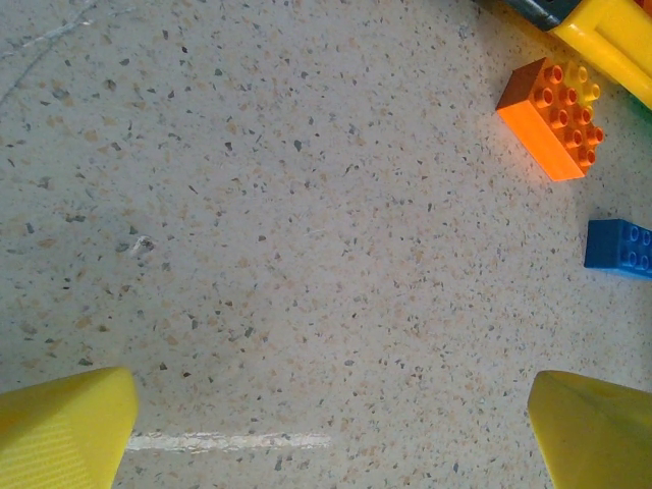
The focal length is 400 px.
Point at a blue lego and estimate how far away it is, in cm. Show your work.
Pixel: (619, 247)
Opposite edges: (617, 272), (623, 219)
Apparent size = √((623 − 617)² + (272 − 219)²) = 53 px
Physical size ≈ 3.3 cm
Distance from the camera = focal length × physical size / apparent size = 400 × 3.3 / 53 = 24.9 cm
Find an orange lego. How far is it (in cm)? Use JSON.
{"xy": [553, 117], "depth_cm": 20.6}
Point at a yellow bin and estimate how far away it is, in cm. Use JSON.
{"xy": [611, 36], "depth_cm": 20.2}
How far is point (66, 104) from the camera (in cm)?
11.9
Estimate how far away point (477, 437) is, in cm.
20.7
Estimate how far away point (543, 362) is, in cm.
23.5
